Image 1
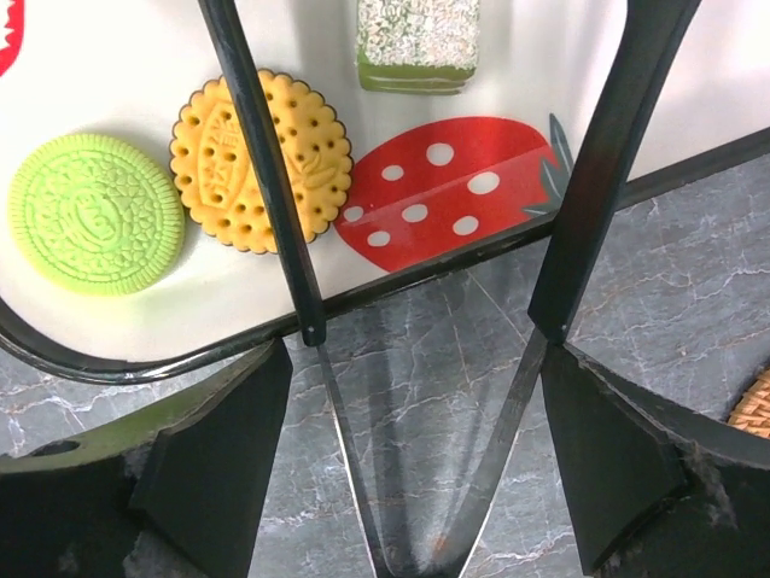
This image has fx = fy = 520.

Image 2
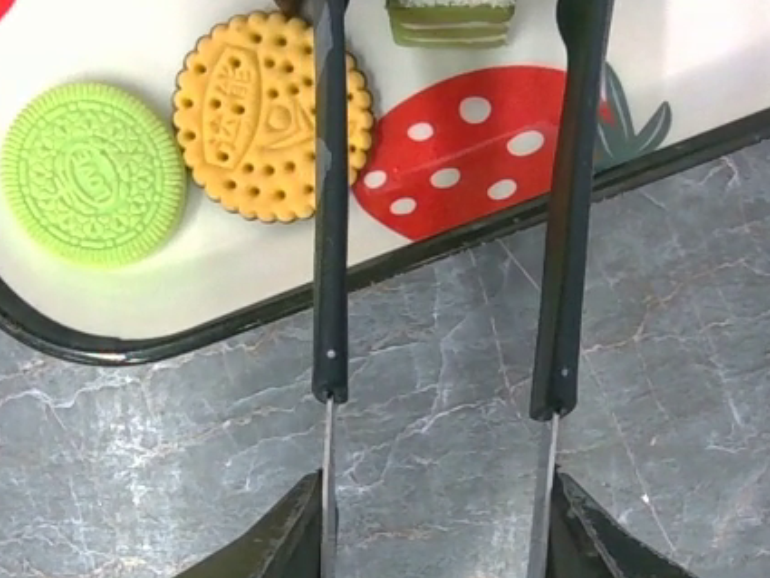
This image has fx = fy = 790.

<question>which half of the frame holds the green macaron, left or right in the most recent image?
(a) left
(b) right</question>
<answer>a</answer>
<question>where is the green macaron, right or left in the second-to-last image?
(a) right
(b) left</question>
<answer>b</answer>
